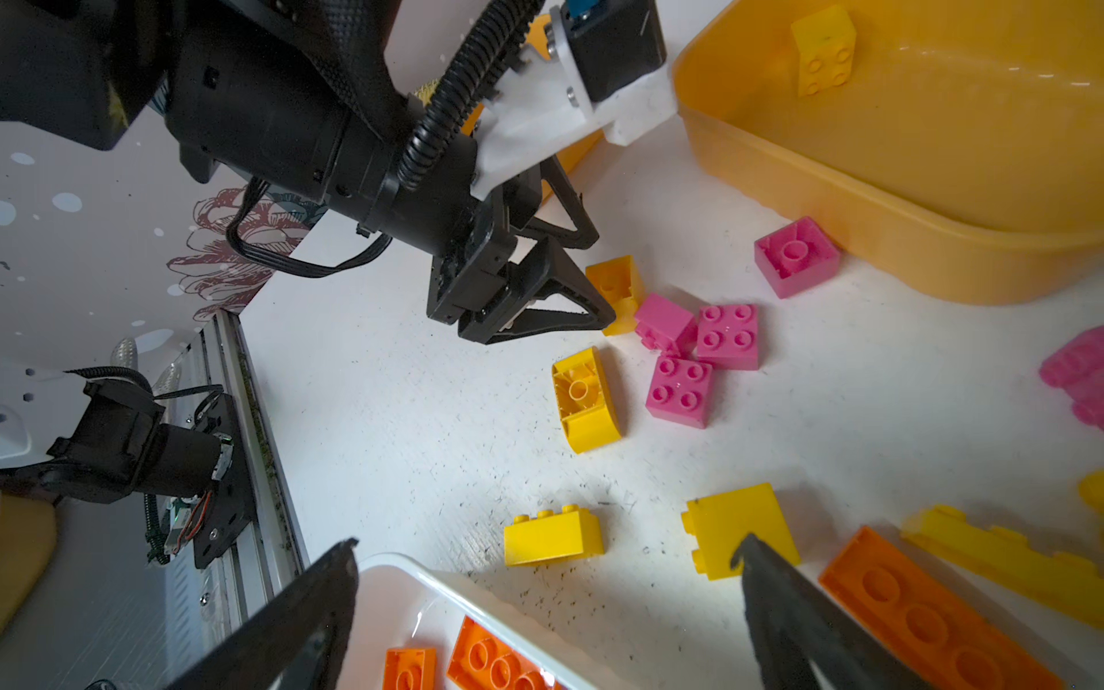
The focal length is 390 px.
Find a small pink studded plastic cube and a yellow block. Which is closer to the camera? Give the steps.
Small pink studded plastic cube: at (680, 389), depth ≈ 22.4 cm
Yellow block: at (730, 516), depth ≈ 17.7 cm
Compare the depths: 17.7 < 22.4
Closer to the camera: yellow block
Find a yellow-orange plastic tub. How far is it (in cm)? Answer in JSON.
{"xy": [940, 161], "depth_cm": 22.5}
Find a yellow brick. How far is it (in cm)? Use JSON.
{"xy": [825, 30], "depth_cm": 26.3}
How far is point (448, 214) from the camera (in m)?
0.177
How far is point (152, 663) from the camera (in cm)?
34.9
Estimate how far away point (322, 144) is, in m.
0.149
